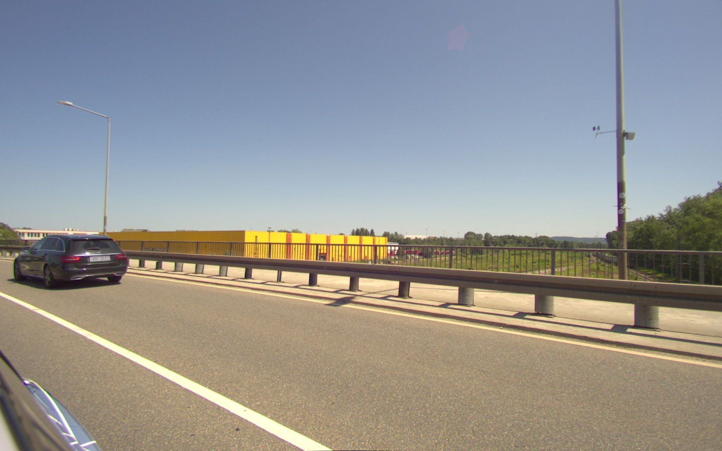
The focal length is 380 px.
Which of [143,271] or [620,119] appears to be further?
[143,271]

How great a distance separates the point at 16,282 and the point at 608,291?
1510 centimetres

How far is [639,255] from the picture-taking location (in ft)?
23.9

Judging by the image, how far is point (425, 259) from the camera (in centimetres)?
1050

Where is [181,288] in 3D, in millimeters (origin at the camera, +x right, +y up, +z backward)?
(-4531, -1634, -9779)

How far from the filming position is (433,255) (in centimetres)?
1033

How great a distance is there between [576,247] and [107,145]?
25623 mm

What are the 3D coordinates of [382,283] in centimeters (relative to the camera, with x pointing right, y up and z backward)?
(69, -147, -957)

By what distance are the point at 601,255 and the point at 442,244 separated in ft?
11.8

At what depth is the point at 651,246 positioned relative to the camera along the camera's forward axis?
23.9ft

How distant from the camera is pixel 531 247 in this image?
8664mm

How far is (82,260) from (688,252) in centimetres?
1321

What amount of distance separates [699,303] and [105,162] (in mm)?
27417

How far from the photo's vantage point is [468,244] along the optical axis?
977 cm

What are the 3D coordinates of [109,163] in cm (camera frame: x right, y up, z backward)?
(-1527, 368, -2325)

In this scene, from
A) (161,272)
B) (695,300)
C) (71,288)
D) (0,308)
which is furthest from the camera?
(161,272)

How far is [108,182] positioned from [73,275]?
54.2 feet

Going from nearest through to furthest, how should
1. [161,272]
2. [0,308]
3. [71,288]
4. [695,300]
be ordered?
1. [695,300]
2. [0,308]
3. [71,288]
4. [161,272]

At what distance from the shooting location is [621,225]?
7888 millimetres

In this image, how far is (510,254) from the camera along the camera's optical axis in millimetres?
8893

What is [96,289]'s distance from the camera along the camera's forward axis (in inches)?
377

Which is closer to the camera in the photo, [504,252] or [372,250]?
[504,252]
